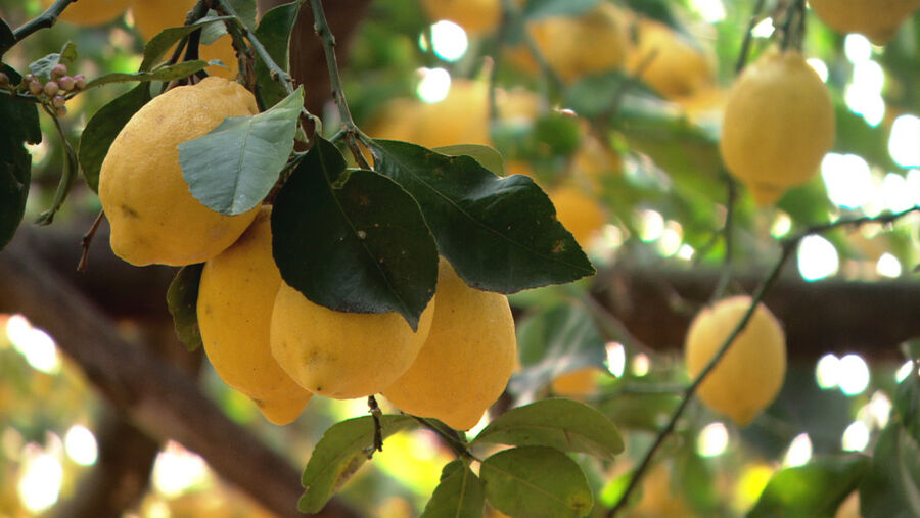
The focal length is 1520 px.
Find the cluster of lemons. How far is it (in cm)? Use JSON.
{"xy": [274, 310], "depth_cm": 64.0}
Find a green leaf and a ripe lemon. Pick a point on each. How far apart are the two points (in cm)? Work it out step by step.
Green leaf: at (486, 220), depth ≈ 65.8 cm
Ripe lemon: at (246, 323), depth ≈ 66.1 cm
Offset in the image plane ≈ 11.3 cm
Depth offset = 66.1 − 65.8 = 0.3 cm
Total distance = √(offset in the image plane² + depth offset²) = √(11.3² + 0.3²) = 11.3 cm
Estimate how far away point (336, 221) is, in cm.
63.9
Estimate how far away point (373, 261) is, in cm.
63.3
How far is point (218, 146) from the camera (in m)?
0.62
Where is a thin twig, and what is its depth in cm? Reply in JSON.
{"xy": [89, 241], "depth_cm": 73.1}
